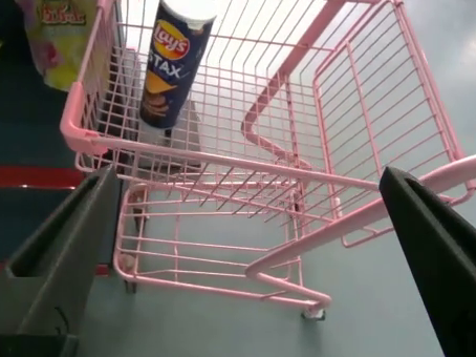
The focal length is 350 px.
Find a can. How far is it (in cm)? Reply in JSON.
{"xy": [186, 16], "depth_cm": 37.9}
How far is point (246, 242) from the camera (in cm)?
114.2
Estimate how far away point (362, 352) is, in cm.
106.7
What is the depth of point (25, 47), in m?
0.69
